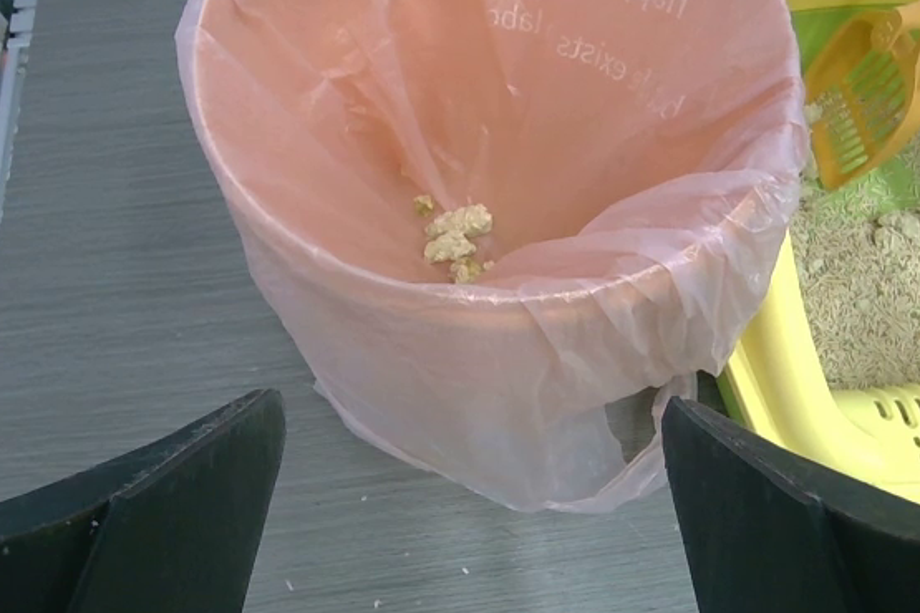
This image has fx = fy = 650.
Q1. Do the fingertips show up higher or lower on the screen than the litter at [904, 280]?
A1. In the shot, the fingertips appear lower than the litter at [904, 280].

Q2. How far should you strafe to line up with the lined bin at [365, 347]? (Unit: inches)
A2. 1.6 inches to the left.

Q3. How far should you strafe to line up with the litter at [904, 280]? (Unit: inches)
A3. 12.2 inches to the right.

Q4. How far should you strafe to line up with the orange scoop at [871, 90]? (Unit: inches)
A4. 10.8 inches to the right.

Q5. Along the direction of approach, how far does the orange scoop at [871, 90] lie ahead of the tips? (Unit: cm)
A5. 33.4 centimeters in the pointing direction.

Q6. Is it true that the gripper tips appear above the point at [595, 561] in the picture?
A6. Yes.

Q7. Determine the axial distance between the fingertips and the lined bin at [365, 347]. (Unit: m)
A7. Around 0.065 meters to go.

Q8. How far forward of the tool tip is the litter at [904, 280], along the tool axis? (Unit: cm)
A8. 24.6 centimeters forward.

